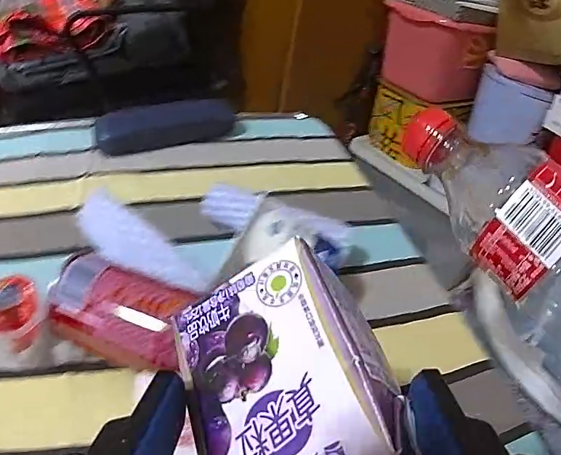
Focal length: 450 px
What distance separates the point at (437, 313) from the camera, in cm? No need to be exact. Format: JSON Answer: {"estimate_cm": 29}
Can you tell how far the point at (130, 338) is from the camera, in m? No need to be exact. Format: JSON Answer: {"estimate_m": 0.19}
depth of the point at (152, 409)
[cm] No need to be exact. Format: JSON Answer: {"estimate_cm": 9}
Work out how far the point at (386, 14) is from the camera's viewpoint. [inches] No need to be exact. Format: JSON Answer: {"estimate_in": 38}
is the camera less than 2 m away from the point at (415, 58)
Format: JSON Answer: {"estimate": true}
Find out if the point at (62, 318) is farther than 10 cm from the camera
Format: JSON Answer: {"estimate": true}
